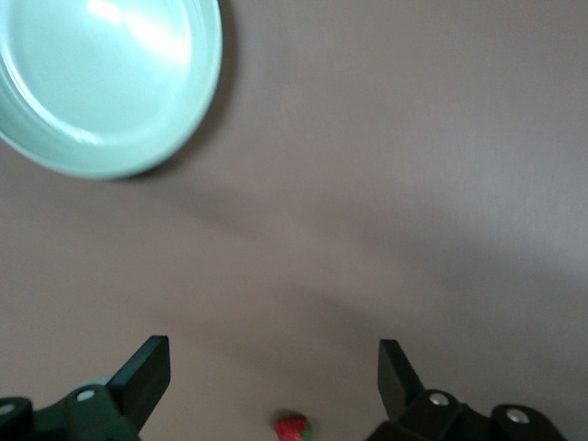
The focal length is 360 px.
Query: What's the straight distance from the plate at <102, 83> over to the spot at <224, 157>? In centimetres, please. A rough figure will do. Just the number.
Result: 11
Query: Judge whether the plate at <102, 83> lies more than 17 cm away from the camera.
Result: Yes
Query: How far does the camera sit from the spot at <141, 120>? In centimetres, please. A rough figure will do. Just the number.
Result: 27
